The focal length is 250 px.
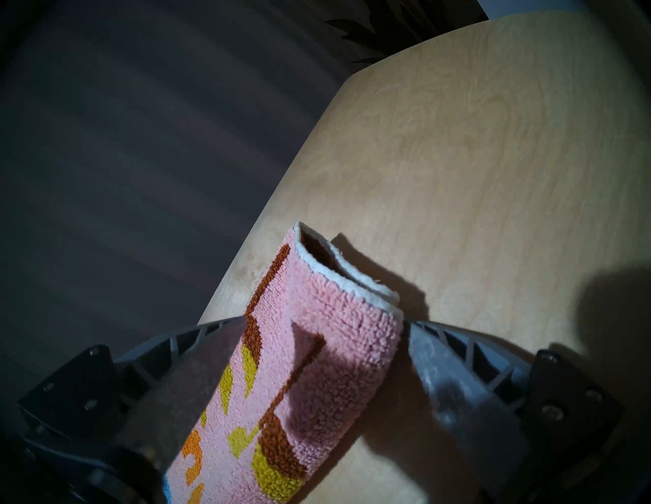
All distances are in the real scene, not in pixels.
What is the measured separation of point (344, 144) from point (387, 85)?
81mm

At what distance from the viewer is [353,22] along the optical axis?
0.71 meters

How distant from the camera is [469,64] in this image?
6.60 inches

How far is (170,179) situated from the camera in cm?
73.0

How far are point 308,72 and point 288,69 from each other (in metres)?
0.07

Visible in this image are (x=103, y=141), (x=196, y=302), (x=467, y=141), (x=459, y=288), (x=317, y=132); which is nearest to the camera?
(x=459, y=288)

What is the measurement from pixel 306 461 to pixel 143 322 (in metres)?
0.97

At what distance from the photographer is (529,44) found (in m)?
0.13

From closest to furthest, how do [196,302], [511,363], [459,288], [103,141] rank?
[511,363] → [459,288] → [103,141] → [196,302]

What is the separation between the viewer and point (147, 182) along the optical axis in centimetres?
70.3

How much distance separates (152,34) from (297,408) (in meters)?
0.99

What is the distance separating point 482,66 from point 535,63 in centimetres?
4.4

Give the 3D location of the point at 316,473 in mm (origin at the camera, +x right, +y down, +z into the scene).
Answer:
(-3, 118, 114)

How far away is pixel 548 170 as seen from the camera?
9.6 centimetres

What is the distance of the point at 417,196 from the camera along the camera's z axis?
0.15 m

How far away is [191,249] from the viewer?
2.709 ft

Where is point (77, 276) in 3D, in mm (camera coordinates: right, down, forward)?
(-805, 86, 680)

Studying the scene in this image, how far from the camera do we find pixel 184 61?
639 millimetres

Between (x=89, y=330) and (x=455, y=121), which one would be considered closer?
(x=455, y=121)

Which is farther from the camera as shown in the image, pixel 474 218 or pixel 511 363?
pixel 474 218

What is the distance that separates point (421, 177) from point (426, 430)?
140 millimetres

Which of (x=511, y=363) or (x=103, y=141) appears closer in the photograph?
(x=511, y=363)

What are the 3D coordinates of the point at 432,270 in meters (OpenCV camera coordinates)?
(0.056, 0.010, 0.123)
